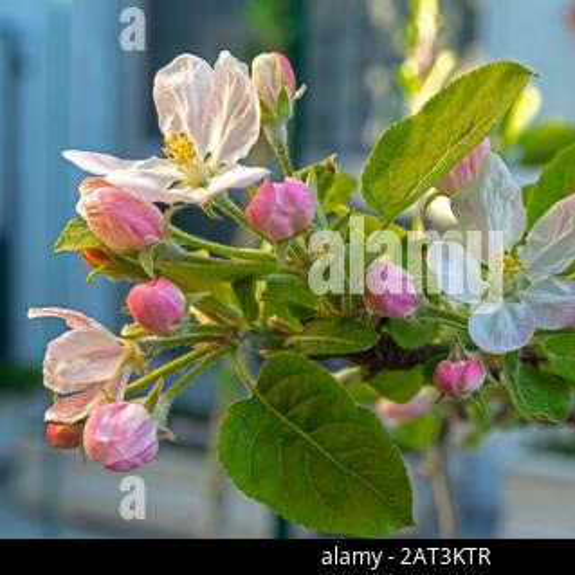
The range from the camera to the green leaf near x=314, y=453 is 13.7 inches.
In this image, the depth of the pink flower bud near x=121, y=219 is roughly 13.1 inches.
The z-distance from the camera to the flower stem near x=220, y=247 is 13.6 inches.
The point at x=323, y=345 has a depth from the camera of 13.9 inches.
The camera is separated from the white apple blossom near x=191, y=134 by 14.3 inches.
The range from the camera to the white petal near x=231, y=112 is 14.0 inches.
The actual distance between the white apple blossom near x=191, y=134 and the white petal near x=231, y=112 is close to 0.5 inches.
